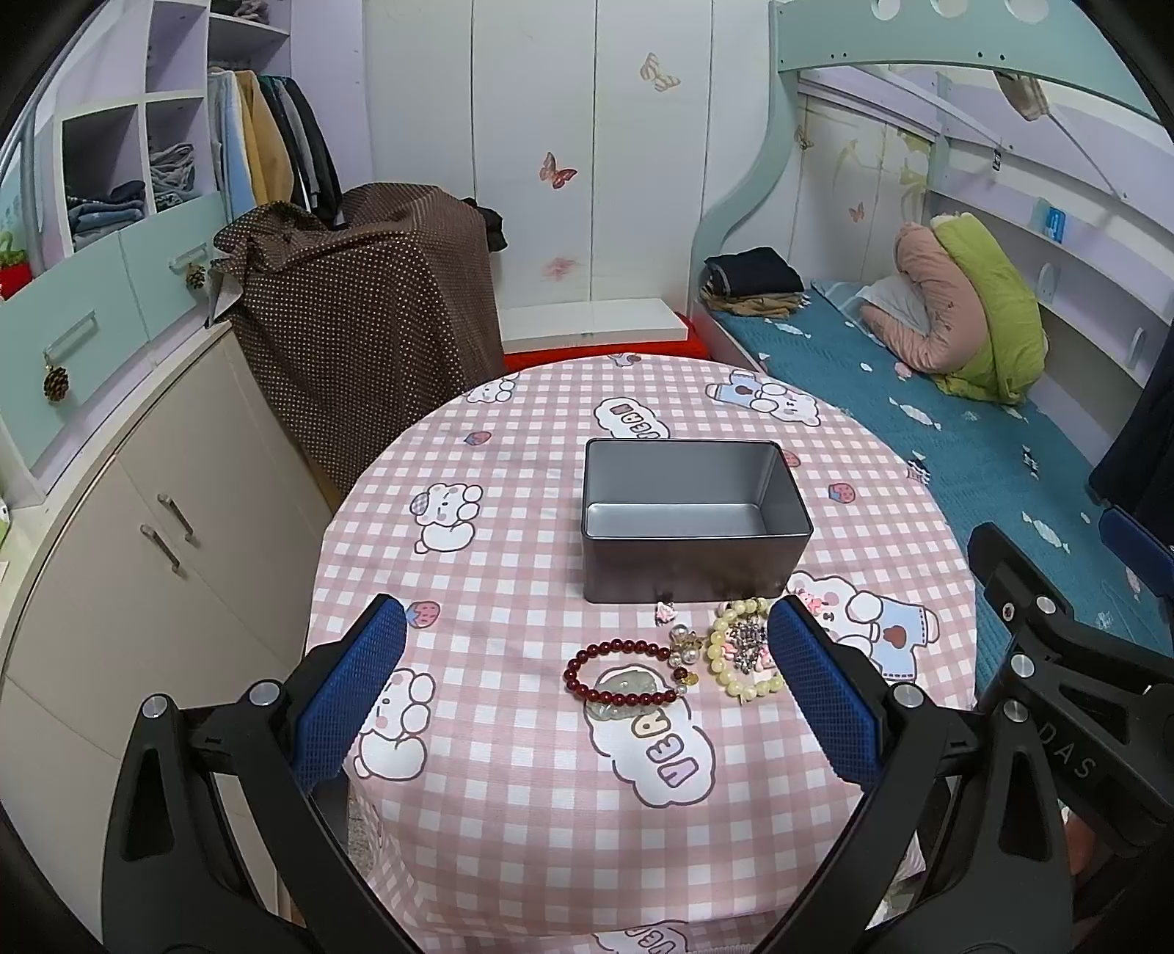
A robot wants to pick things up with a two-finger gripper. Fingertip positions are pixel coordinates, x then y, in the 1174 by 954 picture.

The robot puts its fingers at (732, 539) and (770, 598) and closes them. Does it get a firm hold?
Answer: Yes

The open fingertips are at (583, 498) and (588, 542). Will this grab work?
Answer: No

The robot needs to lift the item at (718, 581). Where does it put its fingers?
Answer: [[555, 520], [616, 519]]

